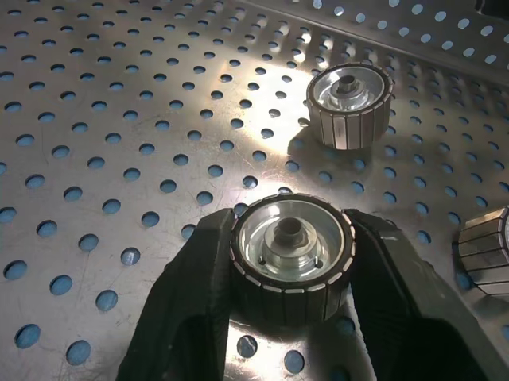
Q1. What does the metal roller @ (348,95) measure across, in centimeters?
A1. ~3.4 cm

